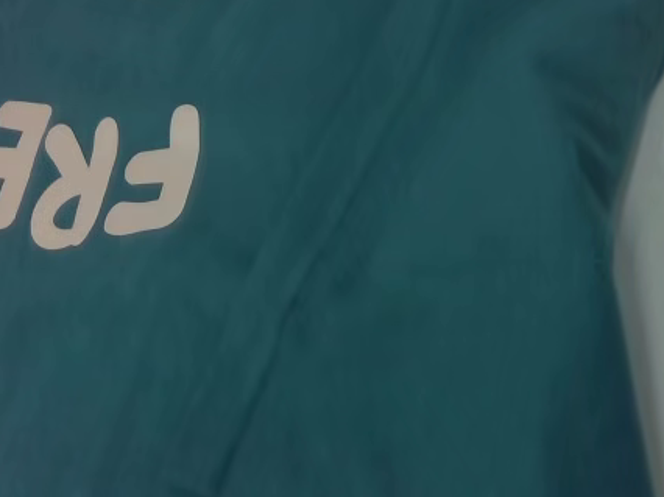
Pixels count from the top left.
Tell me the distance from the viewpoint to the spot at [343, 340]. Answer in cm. About 27.4 centimetres.
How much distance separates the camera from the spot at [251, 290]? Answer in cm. 29.8 centimetres, roughly.
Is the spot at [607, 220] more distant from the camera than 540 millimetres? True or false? False
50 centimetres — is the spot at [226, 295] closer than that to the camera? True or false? True
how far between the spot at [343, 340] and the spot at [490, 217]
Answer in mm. approx 55 millimetres
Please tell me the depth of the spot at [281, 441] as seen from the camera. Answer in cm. 27.1 centimetres from the camera.
